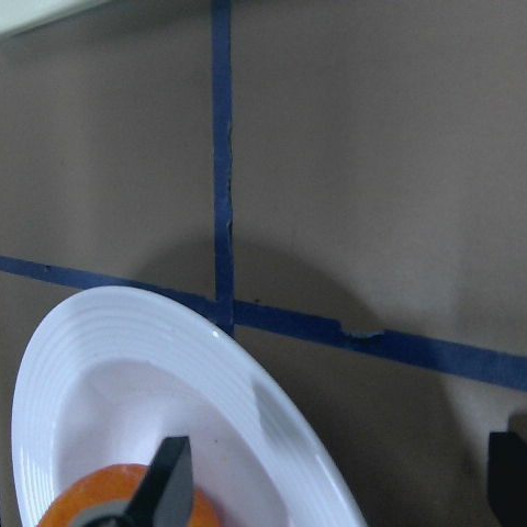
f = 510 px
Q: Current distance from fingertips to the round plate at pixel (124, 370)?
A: The gap is 3.8 in.
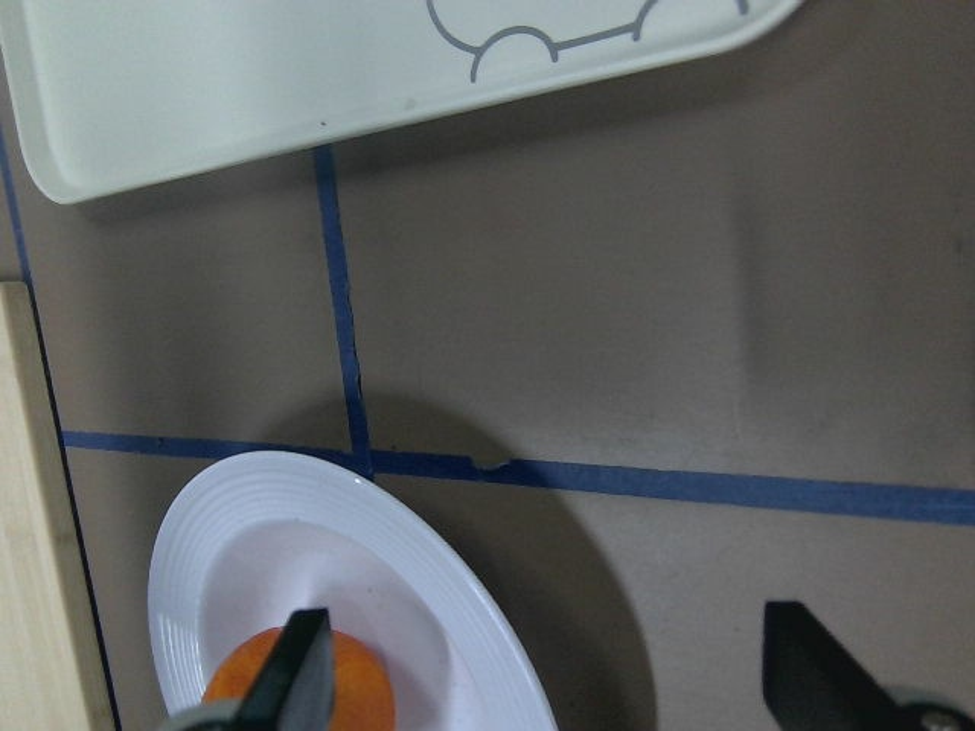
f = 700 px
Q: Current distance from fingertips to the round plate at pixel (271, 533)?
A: The gap is 6.7 in.
